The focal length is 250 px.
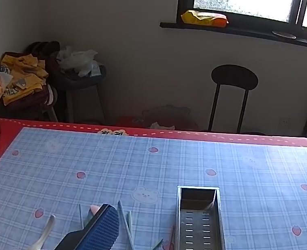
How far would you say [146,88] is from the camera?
1509 millimetres

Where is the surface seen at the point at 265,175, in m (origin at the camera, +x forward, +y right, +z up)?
(0.628, 0.305, -0.141)

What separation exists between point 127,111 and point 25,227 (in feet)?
3.79

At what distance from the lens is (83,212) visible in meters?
0.55

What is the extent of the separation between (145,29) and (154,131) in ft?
2.50

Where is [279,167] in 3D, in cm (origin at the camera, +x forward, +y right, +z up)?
(64.9, 35.9, -12.6)

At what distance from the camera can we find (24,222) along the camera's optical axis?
0.52 m

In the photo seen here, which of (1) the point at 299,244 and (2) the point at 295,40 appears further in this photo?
(2) the point at 295,40

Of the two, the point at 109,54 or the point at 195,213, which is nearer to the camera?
the point at 195,213

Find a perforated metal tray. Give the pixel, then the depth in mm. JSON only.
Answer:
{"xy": [202, 249], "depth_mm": 460}

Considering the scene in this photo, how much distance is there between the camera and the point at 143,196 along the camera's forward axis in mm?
588

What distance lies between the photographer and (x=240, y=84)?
48.64 inches

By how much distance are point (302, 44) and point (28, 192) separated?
1.49 m

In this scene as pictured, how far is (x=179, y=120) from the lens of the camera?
1.52m

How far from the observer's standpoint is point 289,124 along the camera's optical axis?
1.53 meters

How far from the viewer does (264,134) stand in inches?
62.83

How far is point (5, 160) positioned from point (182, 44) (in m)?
1.06
